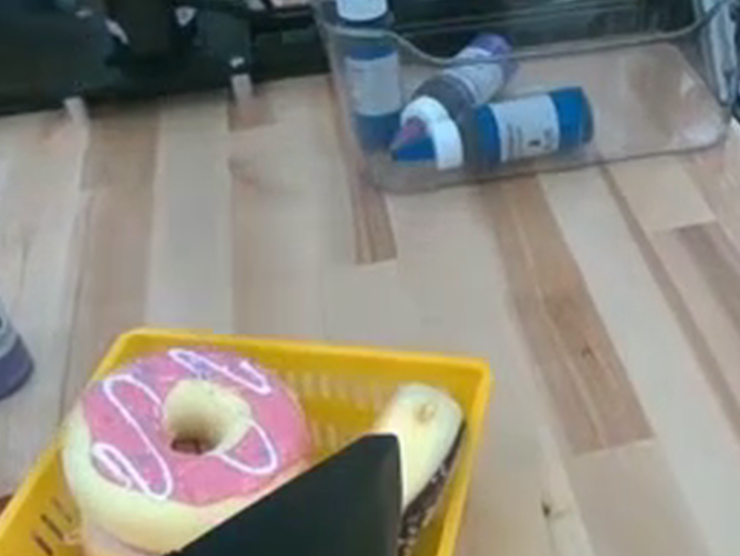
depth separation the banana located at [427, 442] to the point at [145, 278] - 219 mm
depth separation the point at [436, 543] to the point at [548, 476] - 59 mm
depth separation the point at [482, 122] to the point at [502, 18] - 160 mm
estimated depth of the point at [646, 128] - 557 mm
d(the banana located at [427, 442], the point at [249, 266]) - 238 mm
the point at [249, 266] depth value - 523 mm
